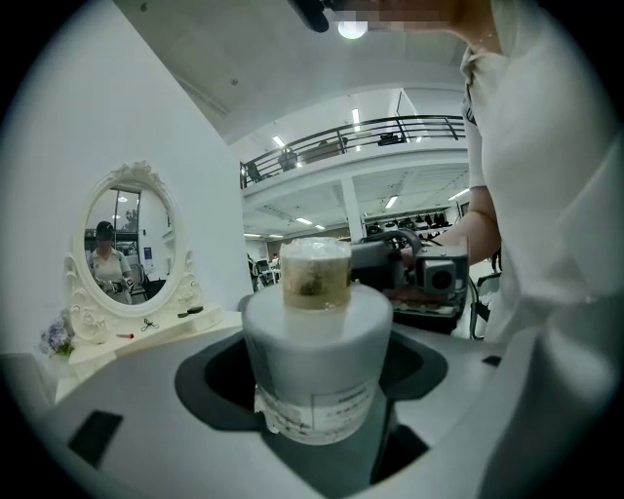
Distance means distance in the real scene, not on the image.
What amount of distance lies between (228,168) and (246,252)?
2.367 ft

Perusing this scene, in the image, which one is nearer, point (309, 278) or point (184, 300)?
point (309, 278)

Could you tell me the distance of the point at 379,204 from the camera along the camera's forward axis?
4.123 meters

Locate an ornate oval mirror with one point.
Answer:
[128,239]

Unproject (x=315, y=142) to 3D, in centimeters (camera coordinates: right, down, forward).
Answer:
(5.4, -255.0, 302.1)

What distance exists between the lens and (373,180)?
9.807 ft

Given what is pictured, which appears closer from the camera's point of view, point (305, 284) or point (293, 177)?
point (305, 284)

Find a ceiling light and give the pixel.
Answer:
[353,28]

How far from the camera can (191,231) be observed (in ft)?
2.218

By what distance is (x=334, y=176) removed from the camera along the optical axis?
267.6cm

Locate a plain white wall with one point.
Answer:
[186,147]

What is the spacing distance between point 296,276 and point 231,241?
1.095 metres

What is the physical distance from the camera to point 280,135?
3.698 m

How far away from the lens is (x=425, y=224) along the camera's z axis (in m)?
2.604

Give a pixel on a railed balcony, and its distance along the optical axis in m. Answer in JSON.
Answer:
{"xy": [351, 132], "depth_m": 2.872}

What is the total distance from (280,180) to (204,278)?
2.840 meters

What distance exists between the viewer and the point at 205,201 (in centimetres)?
78.6

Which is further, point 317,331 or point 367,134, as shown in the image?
point 367,134

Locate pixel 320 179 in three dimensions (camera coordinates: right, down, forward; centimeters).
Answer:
(14.3, -141.5, 277.1)

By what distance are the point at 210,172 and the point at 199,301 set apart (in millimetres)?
844

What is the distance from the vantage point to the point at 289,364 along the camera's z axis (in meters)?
0.055
